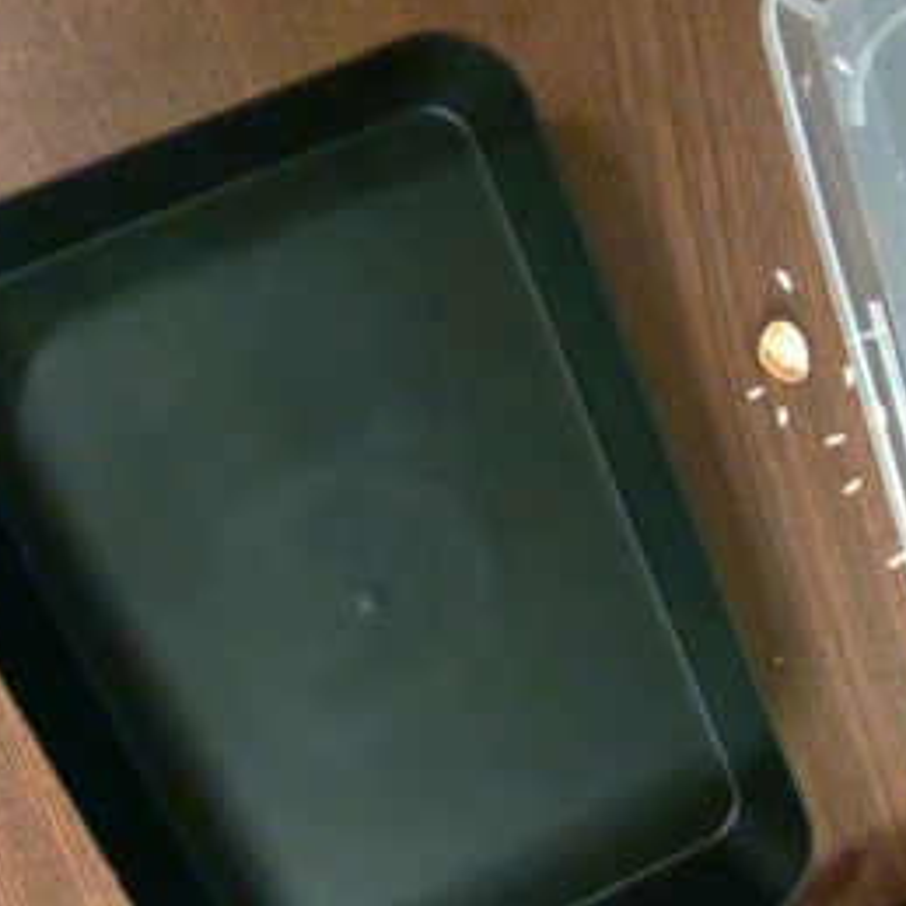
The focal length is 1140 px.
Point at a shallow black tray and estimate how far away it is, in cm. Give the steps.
Pixel: (236, 379)
Opposite edges: (28, 720), (667, 464)
Apparent span = √((667 - 28)² + (720 - 464)²) = 688 px
Physical span ≈ 20.0 cm
Depth = focal length × physical span / apparent span = 1140 × 20.0 / 688 = 33.1 cm
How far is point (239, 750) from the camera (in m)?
0.349
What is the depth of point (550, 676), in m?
0.365
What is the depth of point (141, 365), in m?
0.323
